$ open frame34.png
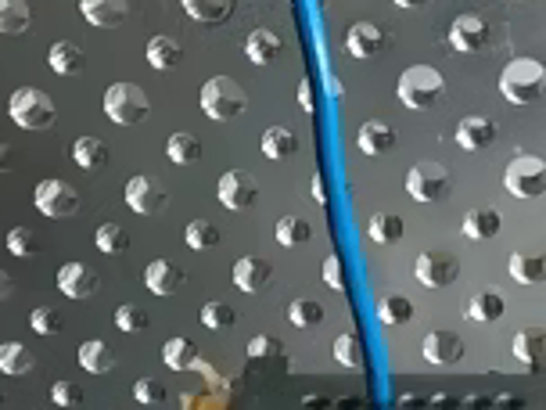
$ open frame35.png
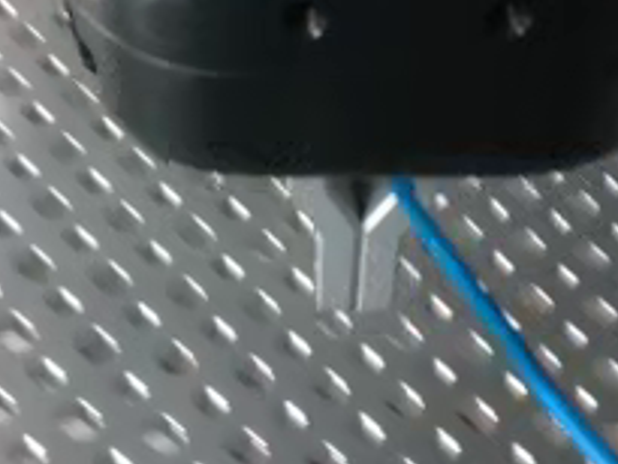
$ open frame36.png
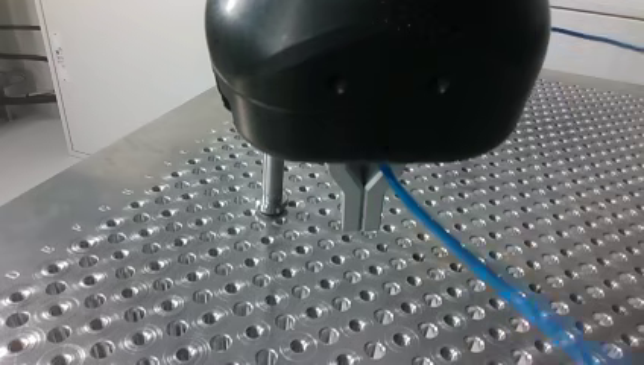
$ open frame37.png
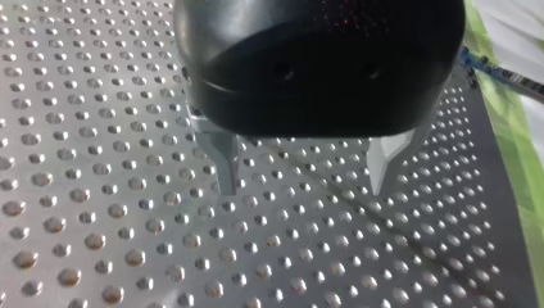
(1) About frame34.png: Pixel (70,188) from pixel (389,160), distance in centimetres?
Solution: ~6.9 cm
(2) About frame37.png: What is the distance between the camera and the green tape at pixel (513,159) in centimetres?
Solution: Depth: 37.0 cm.
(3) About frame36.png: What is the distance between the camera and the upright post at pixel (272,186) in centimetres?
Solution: Its depth is about 26.1 cm.
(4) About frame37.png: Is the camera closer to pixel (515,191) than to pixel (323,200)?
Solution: no
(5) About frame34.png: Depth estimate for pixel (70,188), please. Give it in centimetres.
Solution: Looks like 23.7 cm.
